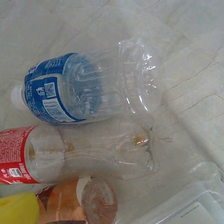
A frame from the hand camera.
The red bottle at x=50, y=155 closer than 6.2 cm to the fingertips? no
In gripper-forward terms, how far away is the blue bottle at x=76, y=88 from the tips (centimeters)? 9.5 cm
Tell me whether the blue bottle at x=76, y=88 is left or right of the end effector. left
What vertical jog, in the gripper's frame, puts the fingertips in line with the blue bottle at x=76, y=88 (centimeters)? up 2.6 cm
